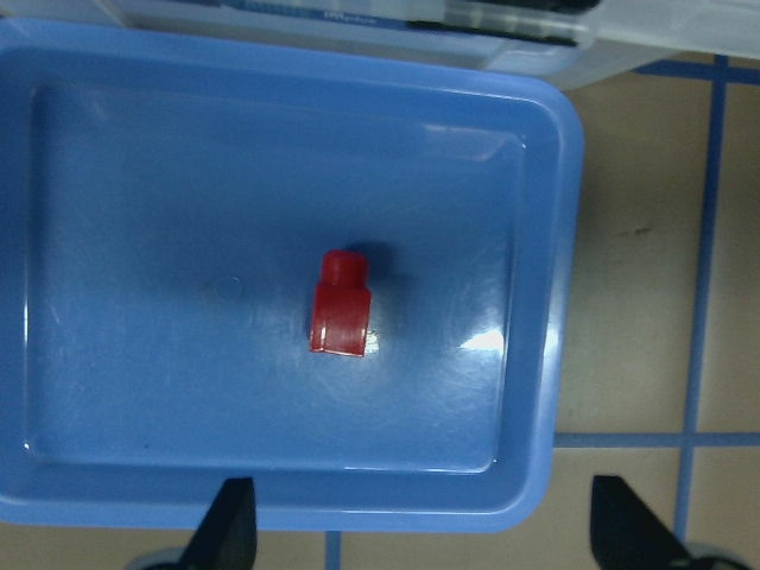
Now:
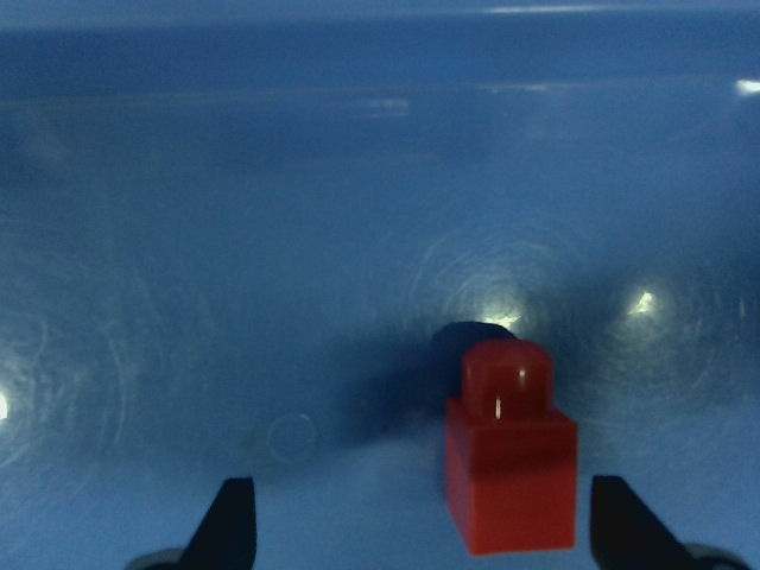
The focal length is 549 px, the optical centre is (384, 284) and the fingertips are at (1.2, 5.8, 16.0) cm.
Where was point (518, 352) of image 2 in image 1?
[354, 255]
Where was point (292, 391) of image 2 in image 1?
[231, 263]
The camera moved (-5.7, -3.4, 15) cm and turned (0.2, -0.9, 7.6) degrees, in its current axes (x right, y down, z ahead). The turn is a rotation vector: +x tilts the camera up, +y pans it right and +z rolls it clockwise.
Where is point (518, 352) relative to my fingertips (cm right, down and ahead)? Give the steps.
Same point in image 1: (354, 255)
Lens distortion: small
Without the rotation = (354, 255) rotated by (-0.2, 0.9, -7.6) degrees = (359, 261)
Shift in x = 359 - 518 = -159 px
Pixels from centre = 359 - 384 = -25 px
Depth = (focal length * move right - pixels from centre * move ahead) / shift = (549 * (-5.7) - (-25) * 15) / (-159) = (-3129.3 - (-375)) / (-159) = -2754.3 / (-159) = 17.3 cm
Right of the camera = (x - centre x) * depth / focal length = (518 - 384) * 17.3 / 549 = 4.2 cm
Down from the camera = (y - centre y) * depth / focal length = (352 - 284) * 17.3 / 549 = 2.1 cm
Offset = (right, down, depth) - fingertips = (4.2, 2.1, 17.3) - (1.2, 5.8, 16.0) = (3.0, -3.7, 1.3) cm
Between the fingers? no
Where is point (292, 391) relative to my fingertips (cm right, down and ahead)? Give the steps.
Same point in image 1: (231, 263)
Lens distortion: small
Without the rotation = (231, 263) rotated by (-0.2, 0.9, -7.6) degrees = (239, 285)
Shift in y = 285 - 391 = -106 px
Pixels from centre = 285 - 284 = 1 px
Depth = (focal length * move down - pixels from centre * move ahead) / shift = (549 * (-3.4) - 1 * 15) / (-106) = (-1866.6 - 15) / (-106) = -1881.6 / (-106) = 17.8 cm
Right of the camera = (x - centre x) * depth / focal length = (292 - 384) * 17.8 / 549 = -3.0 cm
Down from the camera = (y - centre y) * depth / focal length = (391 - 284) * 17.8 / 549 = 3.5 cm
Offset = (right, down, depth) - fingertips = (-3.0, 3.5, 17.8) - (1.2, 5.8, 16.0) = (-4.2, -2.3, 1.8) cm
Between the fingers? no
